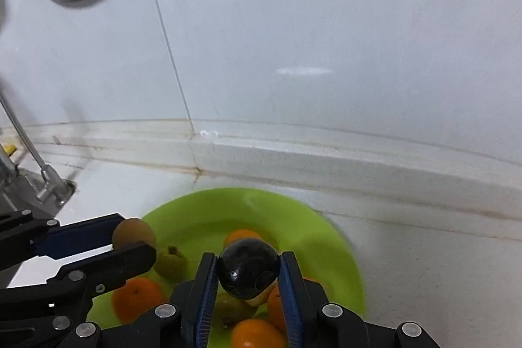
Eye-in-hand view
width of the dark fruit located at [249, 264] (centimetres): 2.8
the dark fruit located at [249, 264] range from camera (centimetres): 11.0
